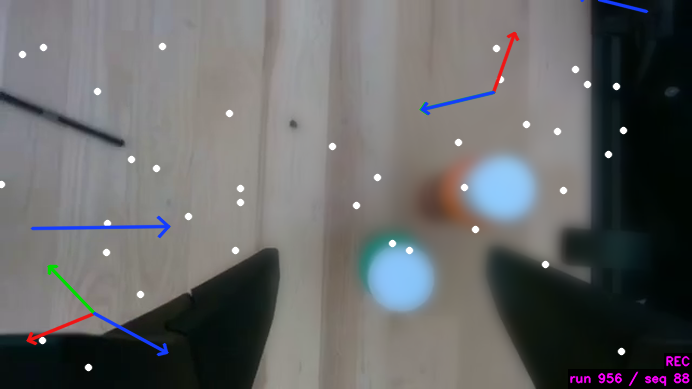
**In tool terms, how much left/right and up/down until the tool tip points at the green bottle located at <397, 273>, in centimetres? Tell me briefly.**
0.9 cm right and 2.1 cm down should do it.

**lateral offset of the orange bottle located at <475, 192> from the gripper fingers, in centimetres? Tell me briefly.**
Best guess: 4.1 cm right.

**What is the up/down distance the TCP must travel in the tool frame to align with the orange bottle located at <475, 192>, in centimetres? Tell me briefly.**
You need 1.0 cm up.

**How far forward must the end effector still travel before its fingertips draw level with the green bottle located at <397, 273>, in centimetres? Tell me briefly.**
About 2.5 cm.

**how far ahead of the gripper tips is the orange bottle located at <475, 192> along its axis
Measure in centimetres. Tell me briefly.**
Approx. 3.6 cm.

